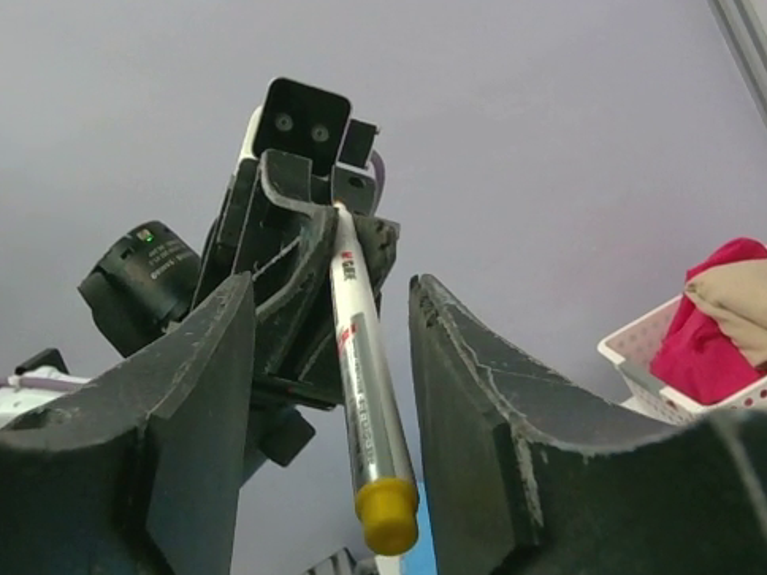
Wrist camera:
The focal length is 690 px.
[INFO] range to the marker from gripper tips: 4.4 centimeters
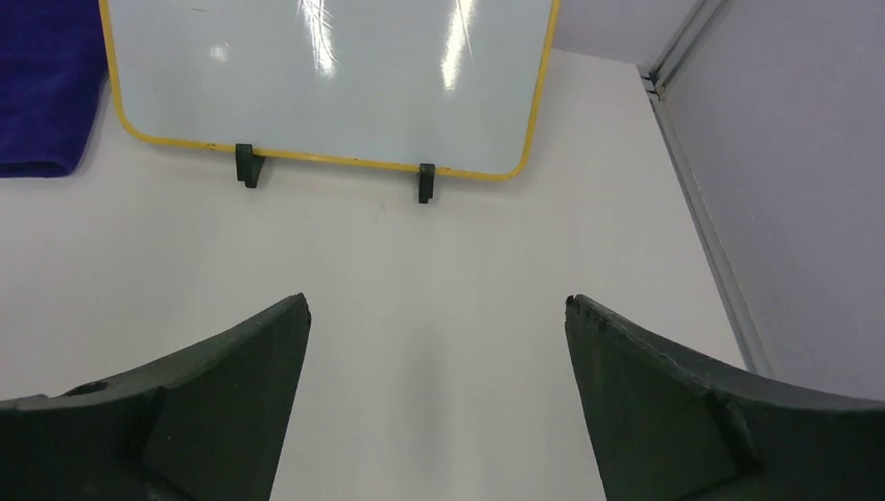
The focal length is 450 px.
[INFO] range to the glossy whiteboard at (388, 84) from gripper tips: 27.8 centimeters
